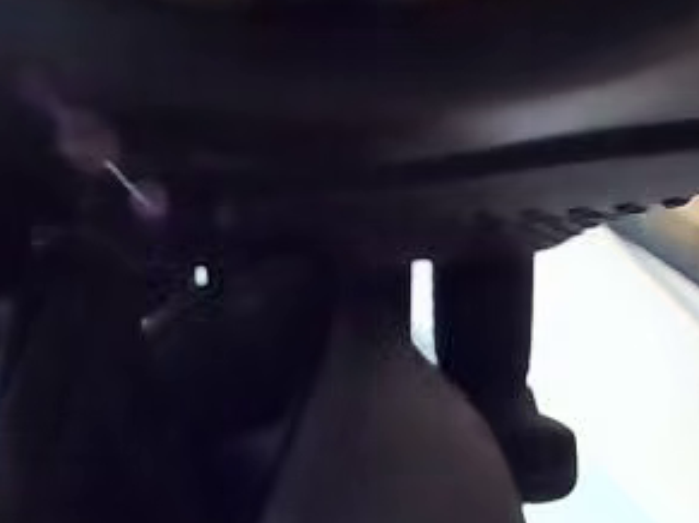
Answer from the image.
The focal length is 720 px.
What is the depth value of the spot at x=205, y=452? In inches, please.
2.7 in
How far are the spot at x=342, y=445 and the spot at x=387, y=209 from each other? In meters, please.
0.022 m
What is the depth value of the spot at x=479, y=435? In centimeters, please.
7.8 cm
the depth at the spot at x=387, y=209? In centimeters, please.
7.1 cm
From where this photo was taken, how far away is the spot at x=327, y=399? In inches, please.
2.6 in
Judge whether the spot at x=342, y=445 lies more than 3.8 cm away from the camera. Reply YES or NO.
YES
